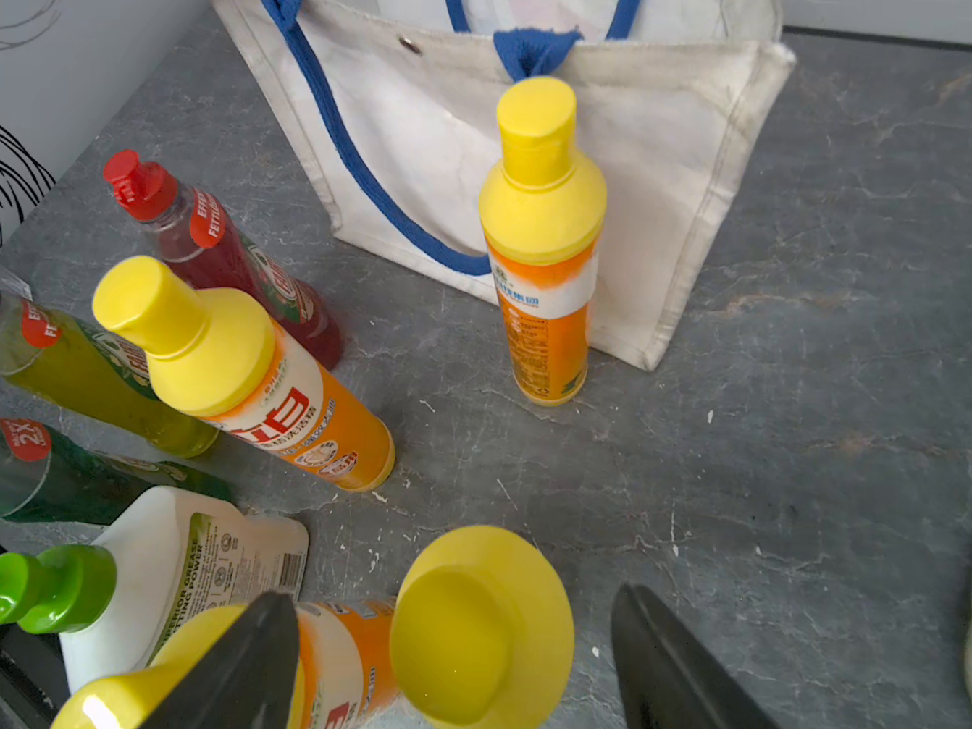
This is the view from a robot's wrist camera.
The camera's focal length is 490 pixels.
> If the camera moved only as far as the red squat bottle near x=200, y=242 is away, would it still fall short of the yellow squat bottle near x=542, y=203?
No
> Which direction, left or right, would the yellow squat bottle near x=542, y=203 need to go to end up on the other side of the red squat bottle near x=200, y=242 as seen by the camera?
Left
> Suppose the yellow squat bottle near x=542, y=203 stays put and the red squat bottle near x=200, y=242 is blown toward it. Would the red squat bottle near x=200, y=242 drift to the right in the photo?
Yes
